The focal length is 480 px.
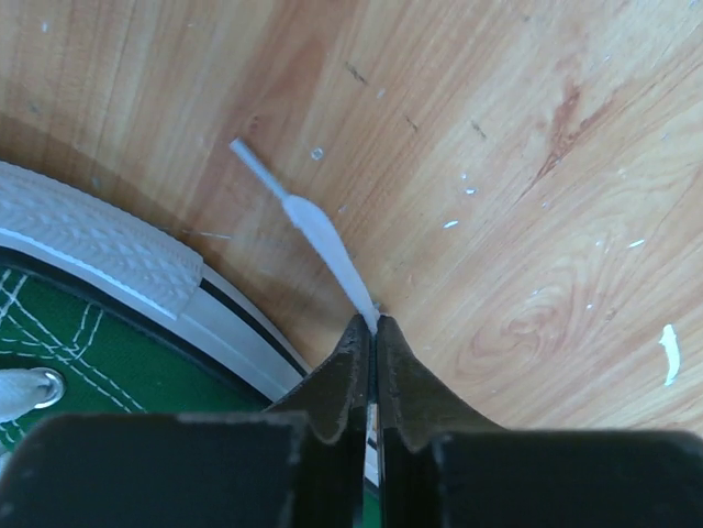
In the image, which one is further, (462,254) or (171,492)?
(462,254)

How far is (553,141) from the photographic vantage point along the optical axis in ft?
0.371

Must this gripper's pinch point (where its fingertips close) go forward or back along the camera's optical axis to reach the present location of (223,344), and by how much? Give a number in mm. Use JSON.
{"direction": "back", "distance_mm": 23}

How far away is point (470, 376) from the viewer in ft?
0.546

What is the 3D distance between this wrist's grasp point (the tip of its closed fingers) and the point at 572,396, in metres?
0.085

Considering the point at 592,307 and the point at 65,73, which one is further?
the point at 592,307

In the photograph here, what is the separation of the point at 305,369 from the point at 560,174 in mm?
95

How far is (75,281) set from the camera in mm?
107

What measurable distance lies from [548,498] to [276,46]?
99mm

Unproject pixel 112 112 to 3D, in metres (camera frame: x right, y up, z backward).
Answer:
(-0.055, 0.035, -0.112)

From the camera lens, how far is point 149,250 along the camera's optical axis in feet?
0.390

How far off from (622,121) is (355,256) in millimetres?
76

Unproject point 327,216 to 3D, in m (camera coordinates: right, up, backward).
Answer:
(-0.006, 0.013, -0.127)

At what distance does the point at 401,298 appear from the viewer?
144mm

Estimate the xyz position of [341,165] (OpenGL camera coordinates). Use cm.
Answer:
(-0.2, 2.4, -11.8)

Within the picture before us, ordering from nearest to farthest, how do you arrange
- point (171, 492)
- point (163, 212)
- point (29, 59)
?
point (171, 492) < point (29, 59) < point (163, 212)

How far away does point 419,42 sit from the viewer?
101mm

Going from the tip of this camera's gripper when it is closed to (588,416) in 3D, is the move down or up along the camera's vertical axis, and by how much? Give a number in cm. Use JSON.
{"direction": "down", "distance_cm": 4.1}

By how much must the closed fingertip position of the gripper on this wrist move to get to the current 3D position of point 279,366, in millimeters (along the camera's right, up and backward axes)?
(-28, -11, 10)

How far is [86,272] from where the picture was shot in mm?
109

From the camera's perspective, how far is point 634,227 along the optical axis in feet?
0.417

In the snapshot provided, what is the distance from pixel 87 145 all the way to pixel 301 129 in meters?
0.052

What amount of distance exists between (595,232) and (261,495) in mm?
125

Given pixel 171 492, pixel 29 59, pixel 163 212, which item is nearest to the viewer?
pixel 171 492

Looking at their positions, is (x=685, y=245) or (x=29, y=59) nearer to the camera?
(x=29, y=59)

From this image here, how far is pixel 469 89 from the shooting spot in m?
0.106

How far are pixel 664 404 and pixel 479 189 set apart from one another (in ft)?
0.414
